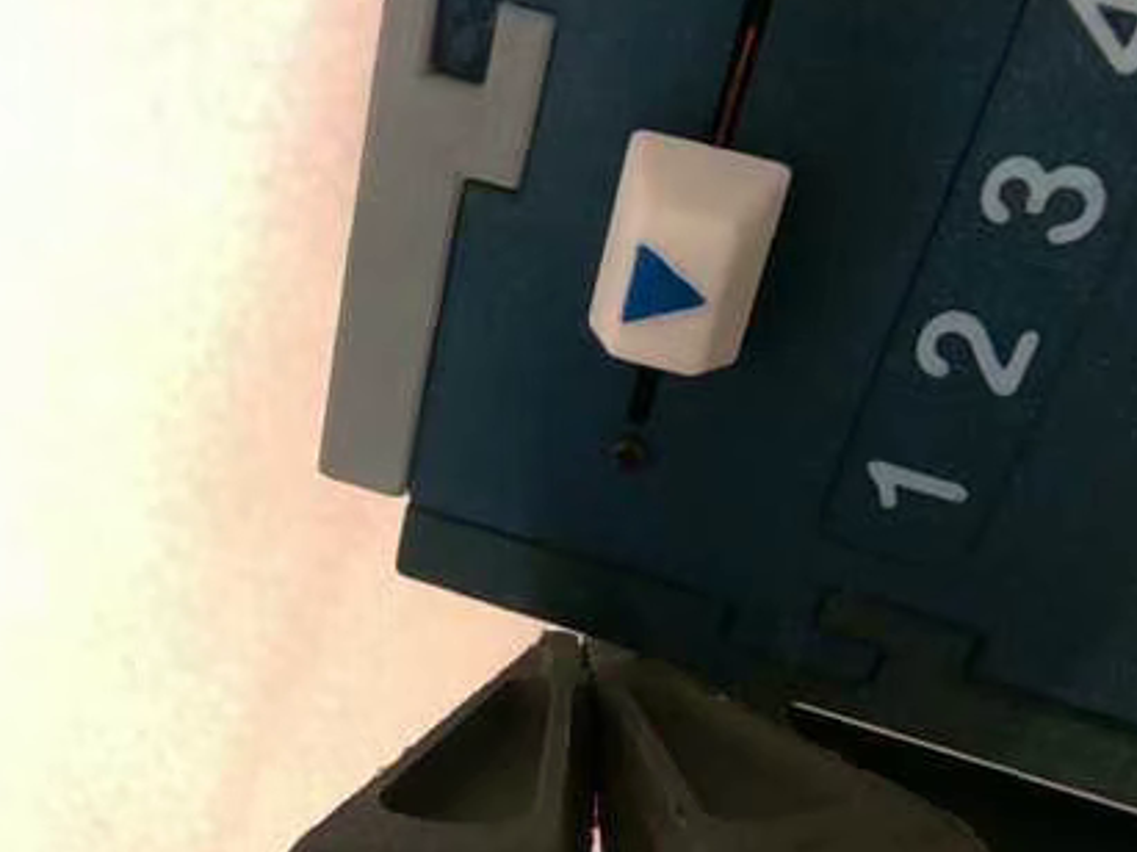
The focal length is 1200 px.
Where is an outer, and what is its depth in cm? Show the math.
Pixel: (690, 250)
Opposite edges: (656, 370), (712, 147)
Apparent span = sqrt((712 - 656)^2 + (370 - 147)^2) = 230 px
Actual span ≈ 1.8 cm
Distance from the camera = focal length * actual span / apparent span = 1200 * 1.8 / 230 = 9.4 cm
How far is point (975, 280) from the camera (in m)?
0.100
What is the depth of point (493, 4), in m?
0.101
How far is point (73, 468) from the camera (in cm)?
25.2
